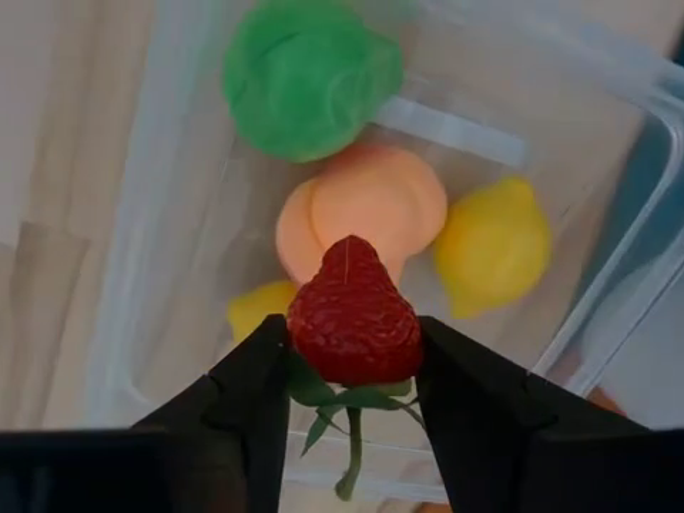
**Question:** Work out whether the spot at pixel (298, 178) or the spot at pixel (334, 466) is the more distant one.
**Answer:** the spot at pixel (334, 466)

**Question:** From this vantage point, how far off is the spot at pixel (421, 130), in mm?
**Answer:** 190 mm

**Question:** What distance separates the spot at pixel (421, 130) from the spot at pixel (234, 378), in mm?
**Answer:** 146 mm

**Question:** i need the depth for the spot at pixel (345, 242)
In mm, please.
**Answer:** 107 mm

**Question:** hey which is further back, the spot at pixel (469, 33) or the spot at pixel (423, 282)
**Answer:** the spot at pixel (423, 282)

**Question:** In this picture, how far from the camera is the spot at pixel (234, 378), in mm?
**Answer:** 72 mm

